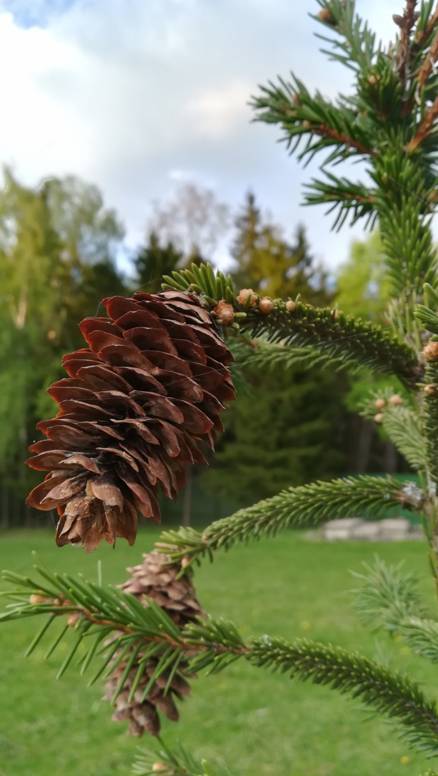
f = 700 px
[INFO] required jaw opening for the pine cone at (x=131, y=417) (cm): 5.0
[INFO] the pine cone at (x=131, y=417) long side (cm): 8.3
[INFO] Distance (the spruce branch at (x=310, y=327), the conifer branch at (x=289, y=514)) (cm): 8.4
